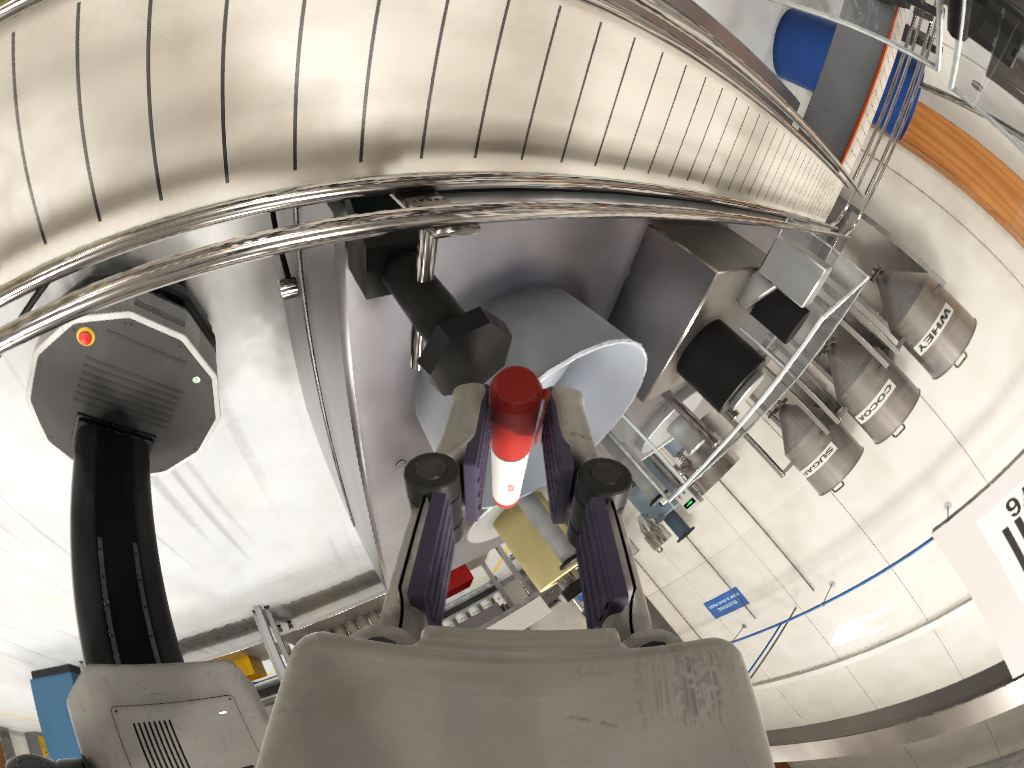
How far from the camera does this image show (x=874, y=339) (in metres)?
2.027

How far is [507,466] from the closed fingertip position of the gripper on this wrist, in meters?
0.040

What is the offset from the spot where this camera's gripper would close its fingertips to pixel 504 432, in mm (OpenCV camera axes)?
(-4, -1, 5)

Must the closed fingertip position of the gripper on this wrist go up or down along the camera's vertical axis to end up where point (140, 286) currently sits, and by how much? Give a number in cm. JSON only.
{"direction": "up", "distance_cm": 5.1}

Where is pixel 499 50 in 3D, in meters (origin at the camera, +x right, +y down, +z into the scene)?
(-0.007, -0.198, 0.179)

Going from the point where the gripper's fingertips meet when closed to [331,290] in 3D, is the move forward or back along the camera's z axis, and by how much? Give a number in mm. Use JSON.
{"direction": "forward", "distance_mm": 142}

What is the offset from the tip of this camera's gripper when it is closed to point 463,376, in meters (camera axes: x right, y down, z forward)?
(-0.024, -0.022, 0.048)

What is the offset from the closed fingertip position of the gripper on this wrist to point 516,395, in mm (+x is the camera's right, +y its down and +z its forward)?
(0, -14, -9)

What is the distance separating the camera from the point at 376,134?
0.183 m

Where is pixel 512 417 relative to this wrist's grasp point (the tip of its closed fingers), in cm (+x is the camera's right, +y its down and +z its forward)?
(-0.2, -0.7, -0.7)

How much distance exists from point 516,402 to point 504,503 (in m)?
0.123

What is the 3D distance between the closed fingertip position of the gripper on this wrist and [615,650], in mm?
90

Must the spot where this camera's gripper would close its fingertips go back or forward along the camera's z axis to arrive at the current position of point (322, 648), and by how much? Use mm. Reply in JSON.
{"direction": "back", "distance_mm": 91}

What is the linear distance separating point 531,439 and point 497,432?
0.016 meters

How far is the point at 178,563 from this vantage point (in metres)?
1.415

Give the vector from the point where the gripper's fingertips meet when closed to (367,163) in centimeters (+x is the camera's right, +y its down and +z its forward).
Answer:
(-8.4, -14.4, 5.8)

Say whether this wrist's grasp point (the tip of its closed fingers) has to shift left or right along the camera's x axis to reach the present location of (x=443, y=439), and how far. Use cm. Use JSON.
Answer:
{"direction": "left", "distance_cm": 2.2}

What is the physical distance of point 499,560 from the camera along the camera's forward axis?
203.61 inches

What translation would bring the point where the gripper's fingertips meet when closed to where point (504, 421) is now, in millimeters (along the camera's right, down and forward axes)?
(-4, -6, -3)
